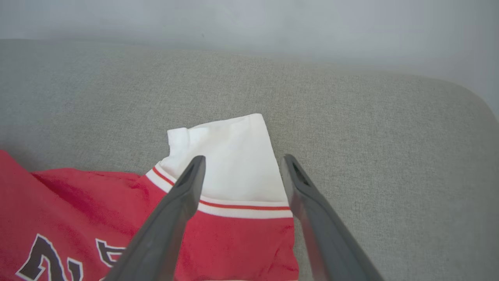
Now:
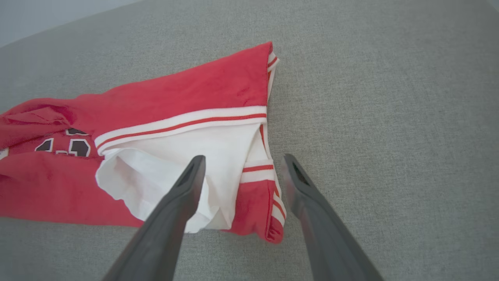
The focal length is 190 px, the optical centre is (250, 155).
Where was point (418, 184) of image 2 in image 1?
out of view
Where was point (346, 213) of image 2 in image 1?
out of view
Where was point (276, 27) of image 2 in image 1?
hidden
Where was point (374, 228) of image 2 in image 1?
out of view
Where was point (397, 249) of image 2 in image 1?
out of view
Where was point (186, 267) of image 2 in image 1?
out of view
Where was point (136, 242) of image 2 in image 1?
on the gripper
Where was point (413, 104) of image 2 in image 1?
out of view
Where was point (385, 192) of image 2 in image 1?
out of view
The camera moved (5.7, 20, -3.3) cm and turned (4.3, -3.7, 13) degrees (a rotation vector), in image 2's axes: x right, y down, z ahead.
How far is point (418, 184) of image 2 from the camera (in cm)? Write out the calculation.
Same point in image 1: out of view, so can't triangulate
Depth by eye ≈ 15.3 cm
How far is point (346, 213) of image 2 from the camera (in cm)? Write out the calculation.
Same point in image 1: out of view, so can't triangulate
Depth by eye ≈ 15.6 cm
